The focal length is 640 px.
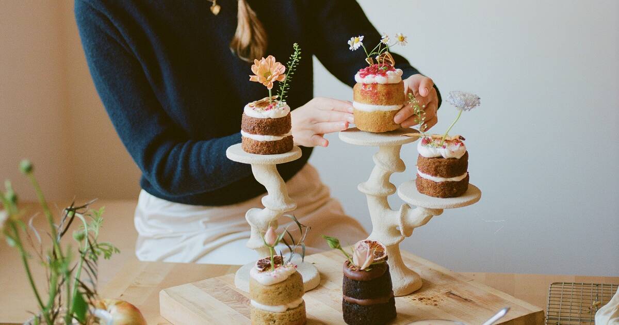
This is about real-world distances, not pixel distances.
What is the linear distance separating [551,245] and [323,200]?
1198 mm

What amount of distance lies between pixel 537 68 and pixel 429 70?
0.40 m

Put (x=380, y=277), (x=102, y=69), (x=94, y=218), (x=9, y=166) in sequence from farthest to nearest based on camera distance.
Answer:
(x=9, y=166), (x=102, y=69), (x=380, y=277), (x=94, y=218)

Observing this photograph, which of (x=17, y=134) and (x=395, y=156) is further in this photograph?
(x=17, y=134)

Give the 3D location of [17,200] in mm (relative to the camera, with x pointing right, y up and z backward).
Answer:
(-225, -30, -491)

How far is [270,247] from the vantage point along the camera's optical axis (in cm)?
92

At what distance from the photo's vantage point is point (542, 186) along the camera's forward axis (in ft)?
7.93

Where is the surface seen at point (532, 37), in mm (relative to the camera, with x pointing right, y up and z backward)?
(828, 465, -2371)

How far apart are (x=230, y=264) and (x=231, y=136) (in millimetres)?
276

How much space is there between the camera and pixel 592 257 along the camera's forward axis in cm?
235

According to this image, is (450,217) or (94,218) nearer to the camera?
(94,218)

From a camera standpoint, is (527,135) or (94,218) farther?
(527,135)

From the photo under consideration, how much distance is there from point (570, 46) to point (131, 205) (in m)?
1.88

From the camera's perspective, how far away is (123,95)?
1.37m

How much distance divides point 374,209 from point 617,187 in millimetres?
1609

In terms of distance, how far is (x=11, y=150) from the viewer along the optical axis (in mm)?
2377

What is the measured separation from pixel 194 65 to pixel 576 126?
155cm

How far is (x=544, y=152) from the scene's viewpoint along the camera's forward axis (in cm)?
241

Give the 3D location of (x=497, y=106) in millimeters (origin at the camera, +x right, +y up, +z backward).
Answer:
(721, 217, -2445)

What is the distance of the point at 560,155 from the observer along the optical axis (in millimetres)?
2393

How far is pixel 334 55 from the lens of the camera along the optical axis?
1615mm

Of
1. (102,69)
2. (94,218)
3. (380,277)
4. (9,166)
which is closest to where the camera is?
(94,218)

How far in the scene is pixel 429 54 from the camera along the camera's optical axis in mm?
2502
